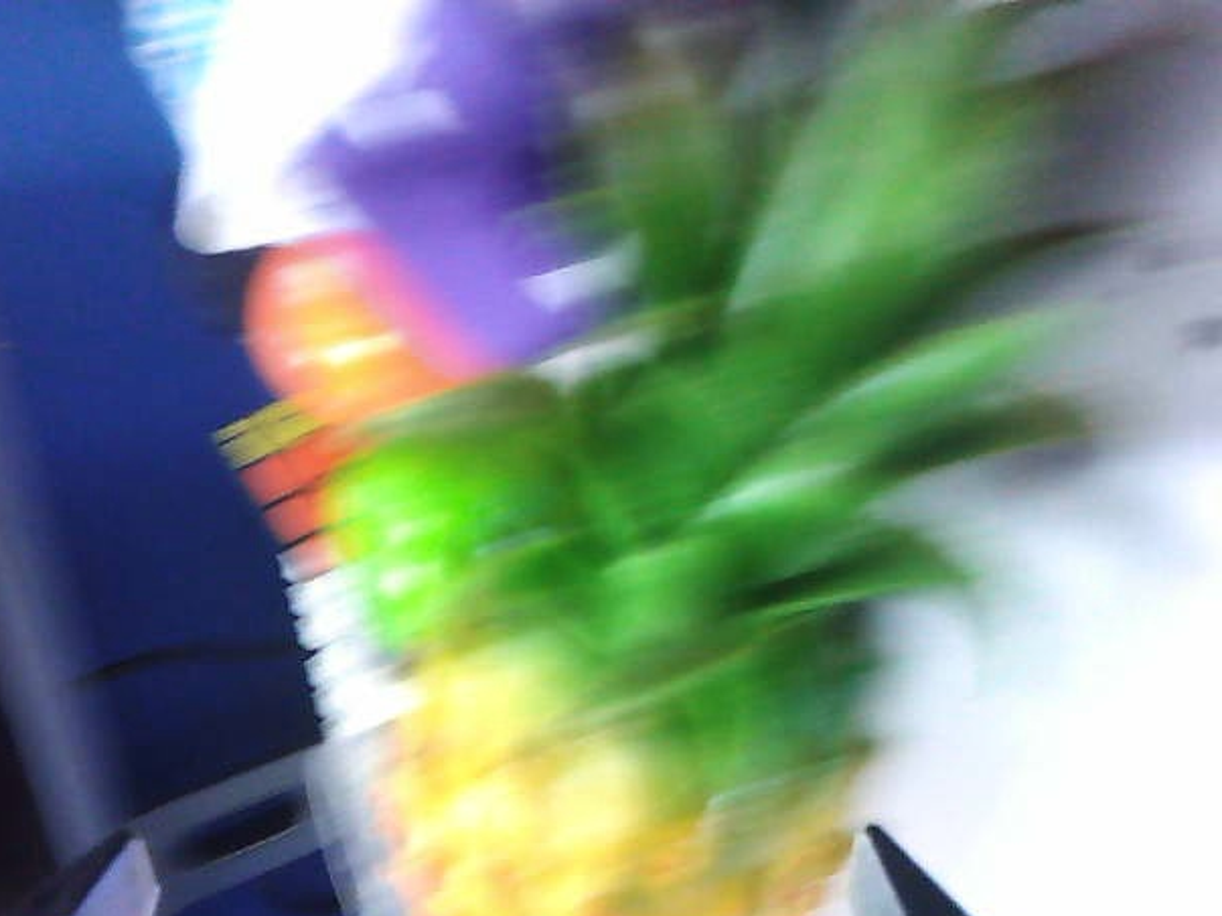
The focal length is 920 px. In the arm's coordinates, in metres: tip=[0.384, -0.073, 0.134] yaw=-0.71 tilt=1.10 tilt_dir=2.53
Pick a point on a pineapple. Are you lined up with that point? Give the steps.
Pineapple: pixel (629, 748)
Where the gripper would land, going straight down: (1189, 554)
Error right in the image ≈ -0.020 m
Error up in the image ≈ -0.024 m
Image right, in the arm's axes = (cos(yaw), sin(yaw)) = (cos(-0.71), sin(-0.71)) = (0.758, -0.652)
Image up, in the arm's axes = (-sin(yaw), cos(yaw)) = (0.652, 0.758)
Move = error right × image right + error up × image up = -0.020 × (0.758, -0.652) + (-0.024) × (0.652, 0.758) = (-0.031, -0.005) m
Goal = tip + move = (0.384, -0.073) + (-0.031, -0.005) = (0.353, -0.078) m
Distance to move = √((-0.031)² + (-0.005)²) = 0.031 m
Lined up (within 0.02 m)? 0.031 ≥ 0.02, so no
